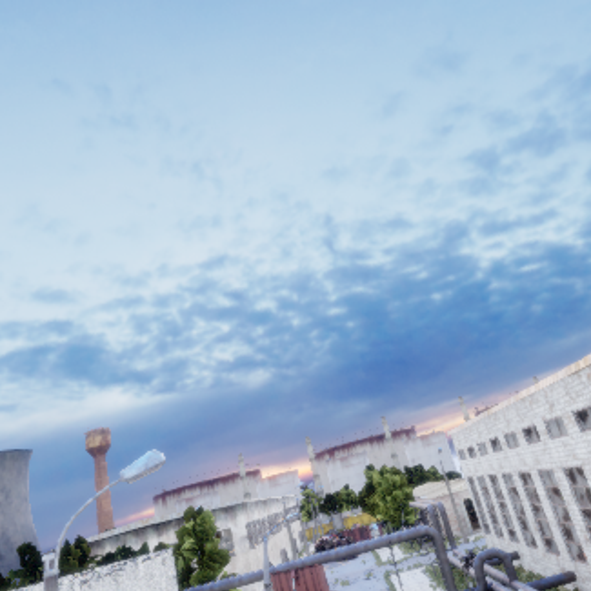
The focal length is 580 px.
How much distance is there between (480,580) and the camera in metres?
37.9

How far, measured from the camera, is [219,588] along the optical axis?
128 feet

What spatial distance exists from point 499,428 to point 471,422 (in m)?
6.57

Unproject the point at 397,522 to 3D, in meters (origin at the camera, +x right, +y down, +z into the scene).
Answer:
(12.69, 27.40, 75.04)

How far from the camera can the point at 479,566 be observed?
38117 millimetres

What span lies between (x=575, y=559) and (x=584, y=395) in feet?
44.9

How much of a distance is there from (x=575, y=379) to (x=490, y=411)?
15.9 meters

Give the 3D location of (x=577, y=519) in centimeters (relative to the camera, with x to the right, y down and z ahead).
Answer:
(1551, 1201, 3316)

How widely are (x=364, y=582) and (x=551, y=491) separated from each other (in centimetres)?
2988

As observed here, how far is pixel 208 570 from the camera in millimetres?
42770

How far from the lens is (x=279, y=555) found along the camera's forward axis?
82.0m

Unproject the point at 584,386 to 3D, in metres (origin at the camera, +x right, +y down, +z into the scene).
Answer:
(13.54, 4.08, 27.52)

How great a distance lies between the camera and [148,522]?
60.8 m

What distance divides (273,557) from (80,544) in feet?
120

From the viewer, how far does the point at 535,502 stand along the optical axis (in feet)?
133

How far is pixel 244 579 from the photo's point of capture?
38961 mm

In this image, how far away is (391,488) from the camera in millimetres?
76257
